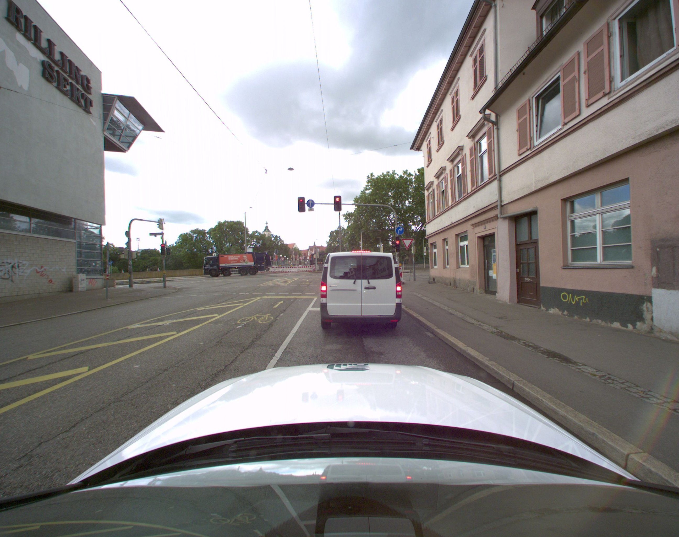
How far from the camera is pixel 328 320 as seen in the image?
17.4ft

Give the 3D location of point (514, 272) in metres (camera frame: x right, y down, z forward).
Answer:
(6.01, 0.18, 9.00)

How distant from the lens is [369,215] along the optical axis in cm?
4145

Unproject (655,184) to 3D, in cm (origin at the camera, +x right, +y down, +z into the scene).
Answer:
(584, -152, 477)

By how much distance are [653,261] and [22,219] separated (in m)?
24.9

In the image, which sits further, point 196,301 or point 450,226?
point 450,226

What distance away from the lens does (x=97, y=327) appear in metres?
6.75

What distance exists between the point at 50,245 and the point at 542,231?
24483mm

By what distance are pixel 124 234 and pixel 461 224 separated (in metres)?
25.4

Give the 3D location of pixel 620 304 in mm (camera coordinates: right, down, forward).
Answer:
(5888, 784, 5418)

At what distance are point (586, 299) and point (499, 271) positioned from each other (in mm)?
3528

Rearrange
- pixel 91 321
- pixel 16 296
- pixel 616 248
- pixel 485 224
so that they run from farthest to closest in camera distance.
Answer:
pixel 16 296 → pixel 485 224 → pixel 91 321 → pixel 616 248

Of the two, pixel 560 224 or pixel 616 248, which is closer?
pixel 616 248

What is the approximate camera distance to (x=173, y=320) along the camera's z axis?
7444 mm

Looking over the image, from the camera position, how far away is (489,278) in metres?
11.2

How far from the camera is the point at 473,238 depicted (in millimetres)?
11727

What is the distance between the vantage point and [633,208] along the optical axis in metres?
5.13

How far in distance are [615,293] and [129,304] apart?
16860 mm

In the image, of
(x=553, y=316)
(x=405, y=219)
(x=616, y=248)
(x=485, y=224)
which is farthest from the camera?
(x=405, y=219)

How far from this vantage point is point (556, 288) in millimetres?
7055

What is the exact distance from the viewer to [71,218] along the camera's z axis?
15505 millimetres

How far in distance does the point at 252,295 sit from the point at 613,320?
12.6 meters

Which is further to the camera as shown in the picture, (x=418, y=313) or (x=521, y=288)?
(x=521, y=288)
